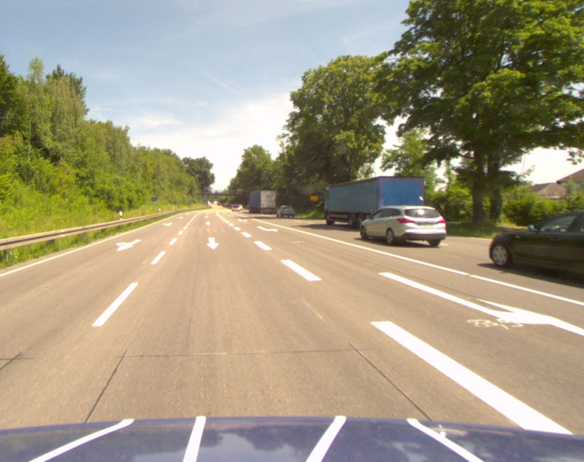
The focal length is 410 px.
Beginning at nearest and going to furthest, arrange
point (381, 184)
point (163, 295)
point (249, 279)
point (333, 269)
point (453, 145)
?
point (163, 295) → point (249, 279) → point (333, 269) → point (381, 184) → point (453, 145)

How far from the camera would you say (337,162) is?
48.4m

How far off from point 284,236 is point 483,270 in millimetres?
10766

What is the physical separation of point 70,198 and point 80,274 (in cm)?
2445

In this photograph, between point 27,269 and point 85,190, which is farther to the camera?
point 85,190

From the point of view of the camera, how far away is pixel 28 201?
85.1ft

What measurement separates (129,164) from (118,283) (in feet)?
202

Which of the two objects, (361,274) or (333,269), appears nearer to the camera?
(361,274)

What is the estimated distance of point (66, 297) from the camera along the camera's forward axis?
7.20 m

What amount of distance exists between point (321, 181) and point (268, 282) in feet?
171

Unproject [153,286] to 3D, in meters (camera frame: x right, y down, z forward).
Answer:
(-2.98, 1.19, 8.41)

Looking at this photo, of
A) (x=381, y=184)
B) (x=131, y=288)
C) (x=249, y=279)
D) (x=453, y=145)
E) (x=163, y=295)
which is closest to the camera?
(x=163, y=295)

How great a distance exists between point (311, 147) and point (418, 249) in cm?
3369

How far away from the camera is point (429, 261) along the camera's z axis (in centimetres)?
1257

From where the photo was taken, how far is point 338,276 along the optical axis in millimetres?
9734

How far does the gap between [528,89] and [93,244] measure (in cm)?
2313

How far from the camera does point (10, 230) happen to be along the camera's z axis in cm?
1679

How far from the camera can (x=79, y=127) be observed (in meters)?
42.4

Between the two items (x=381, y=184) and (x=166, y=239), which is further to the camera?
(x=381, y=184)

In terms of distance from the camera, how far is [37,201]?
82.8ft

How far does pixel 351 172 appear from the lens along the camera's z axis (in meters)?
47.9

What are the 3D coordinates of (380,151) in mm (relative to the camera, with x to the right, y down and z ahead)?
(8610, -8400, 46091)

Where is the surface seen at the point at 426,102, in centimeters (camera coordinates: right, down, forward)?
(747, -760, 2630)
